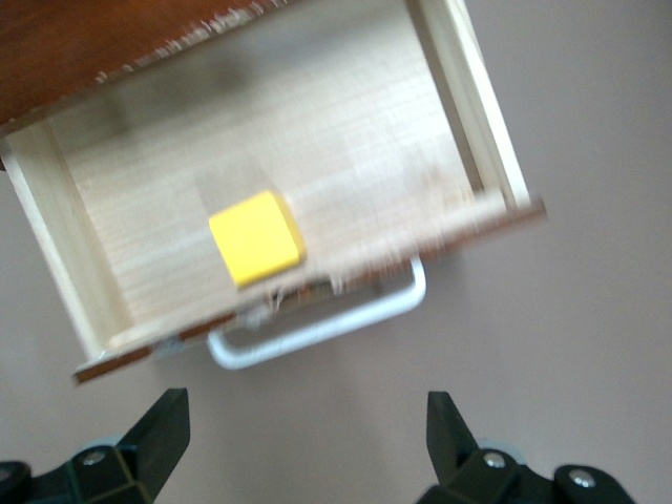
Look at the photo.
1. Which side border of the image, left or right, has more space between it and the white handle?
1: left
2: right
2: right
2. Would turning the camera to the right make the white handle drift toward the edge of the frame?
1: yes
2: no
1: yes
